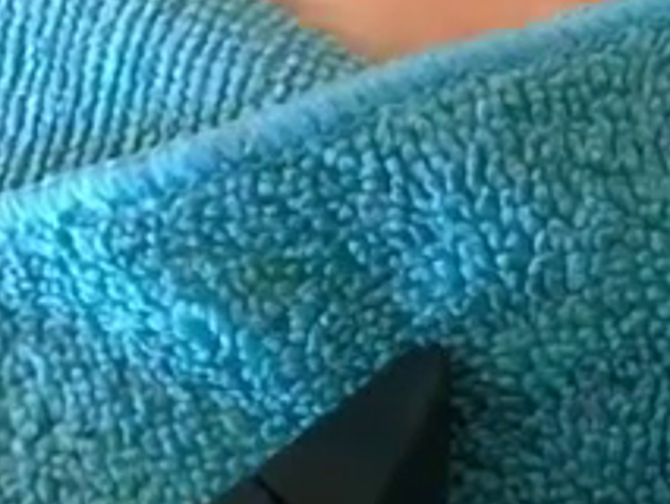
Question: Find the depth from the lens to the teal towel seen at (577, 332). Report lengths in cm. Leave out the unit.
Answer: 10

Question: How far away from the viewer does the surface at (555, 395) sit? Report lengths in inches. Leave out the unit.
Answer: 4

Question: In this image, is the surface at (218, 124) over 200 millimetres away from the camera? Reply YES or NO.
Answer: NO

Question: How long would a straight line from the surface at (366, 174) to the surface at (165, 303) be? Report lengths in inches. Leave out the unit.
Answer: 1

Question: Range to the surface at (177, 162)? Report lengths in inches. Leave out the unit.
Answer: 4

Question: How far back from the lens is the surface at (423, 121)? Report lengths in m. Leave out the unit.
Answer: 0.10

